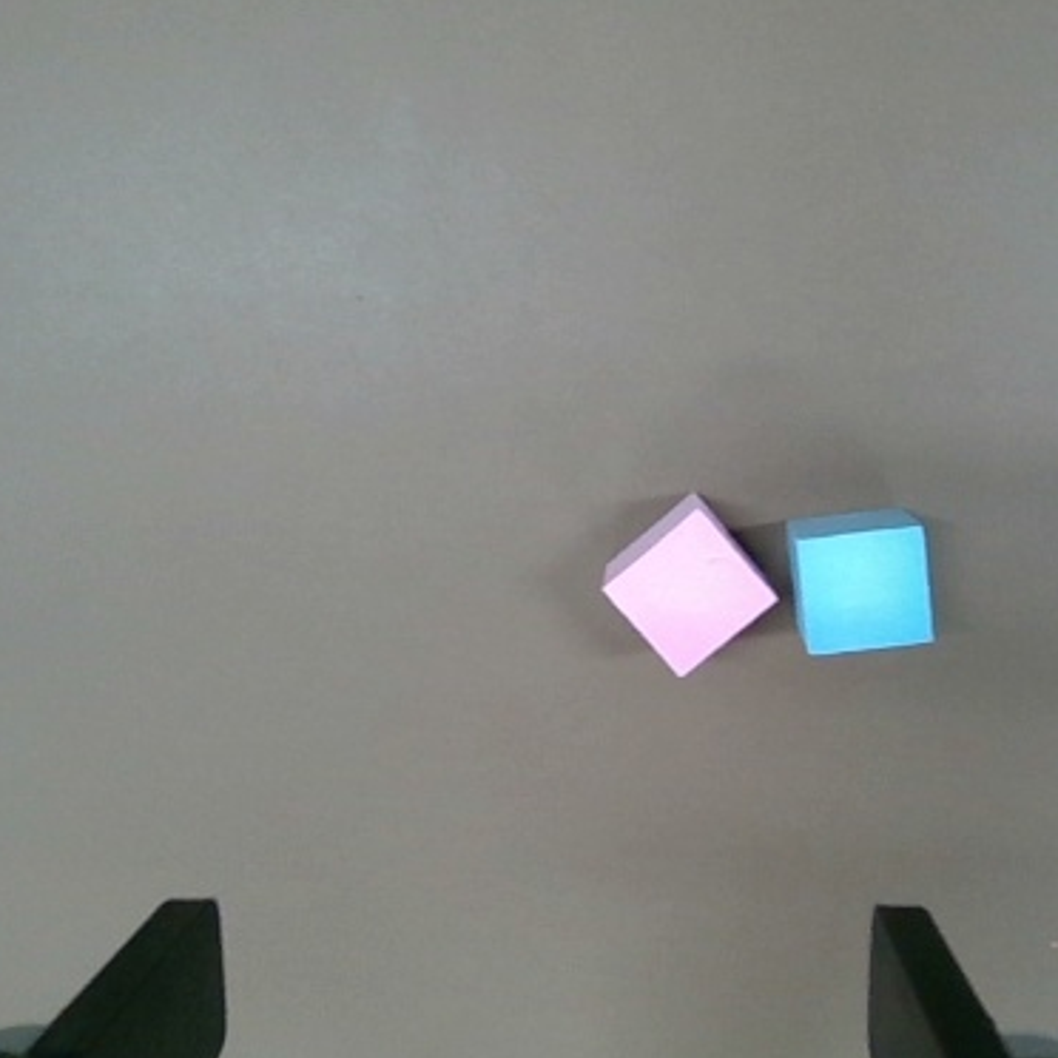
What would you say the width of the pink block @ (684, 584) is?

The pink block @ (684, 584): about 6.3 centimeters.

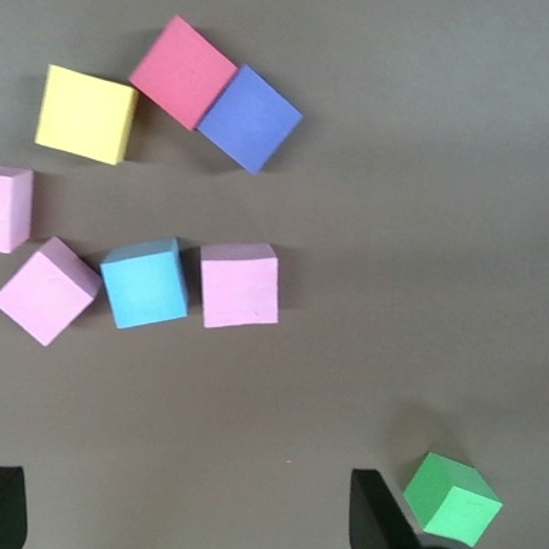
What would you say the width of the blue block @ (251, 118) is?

The blue block @ (251, 118): about 5.8 centimeters.

